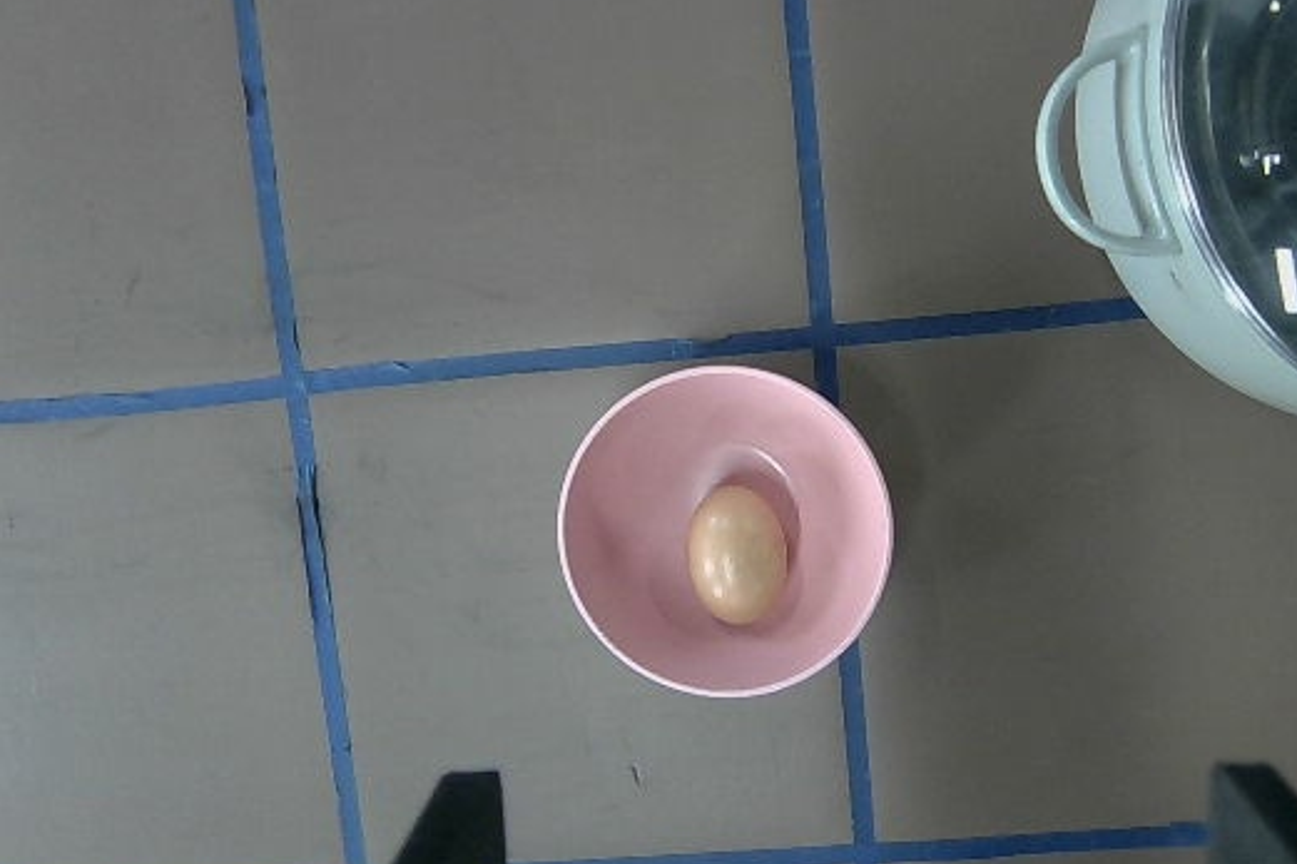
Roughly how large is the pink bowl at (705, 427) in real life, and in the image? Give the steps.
Actual span: about 13.4 cm
Edges: (607, 413), (843, 649)
Apparent span = sqrt((843 - 607)^2 + (649 - 413)^2) = 334 px
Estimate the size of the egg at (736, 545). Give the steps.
Actual span: about 5.7 cm
Edges: (736, 486), (736, 623)
Apparent span = 623 - 486 = 137 px
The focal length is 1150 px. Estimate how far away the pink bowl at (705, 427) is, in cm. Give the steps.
Depth = focal length * actual span / apparent span = 1150 * 13.4 / 334 = 46.1 cm
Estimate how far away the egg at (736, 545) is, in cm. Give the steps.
Depth = focal length * actual span / apparent span = 1150 * 5.7 / 137 = 47.8 cm
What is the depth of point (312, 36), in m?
0.506
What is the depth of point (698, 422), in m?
0.490
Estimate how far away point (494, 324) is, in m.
0.513
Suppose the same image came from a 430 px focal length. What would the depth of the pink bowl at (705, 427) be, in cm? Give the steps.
Depth = focal length * actual span / apparent span = 430 * 13.4 / 334 = 17.3 cm
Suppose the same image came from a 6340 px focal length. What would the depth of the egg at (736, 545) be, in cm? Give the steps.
Depth = focal length * actual span / apparent span = 6340 * 5.7 / 137 = 263.8 cm
